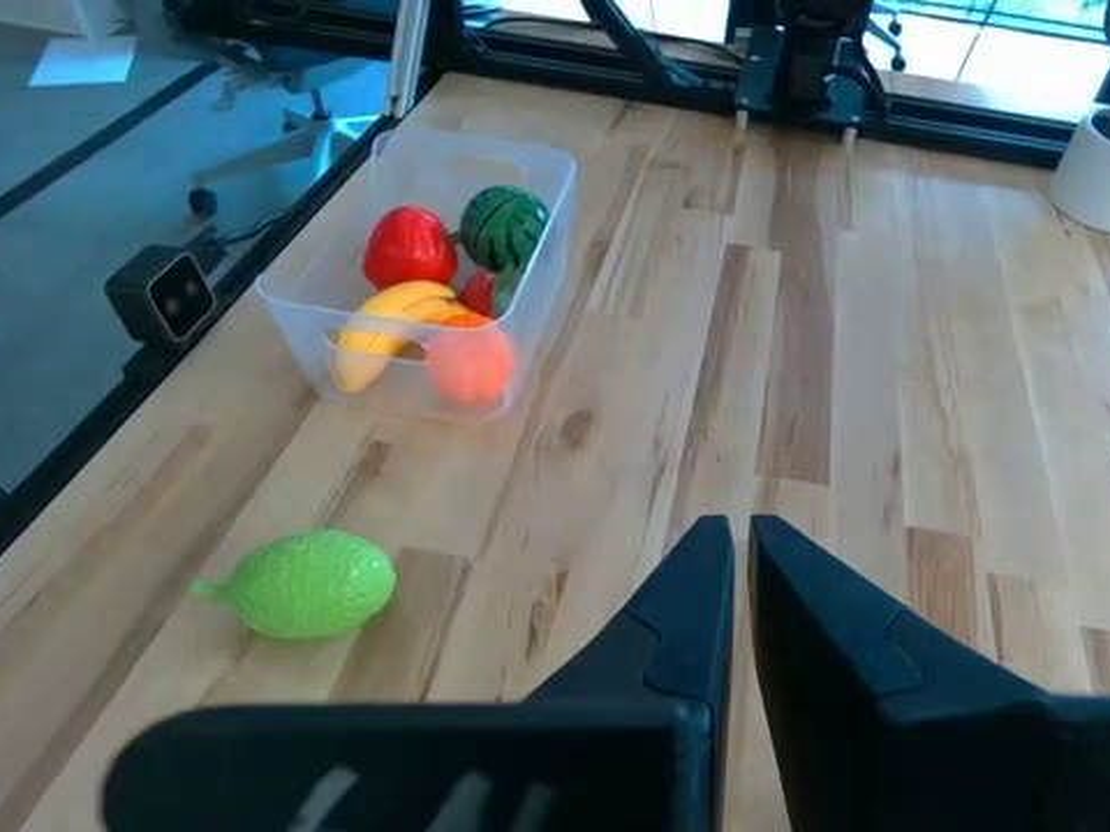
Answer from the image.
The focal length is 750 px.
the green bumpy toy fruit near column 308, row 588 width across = 4.4 cm
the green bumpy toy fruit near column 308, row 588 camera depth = 32.4 cm
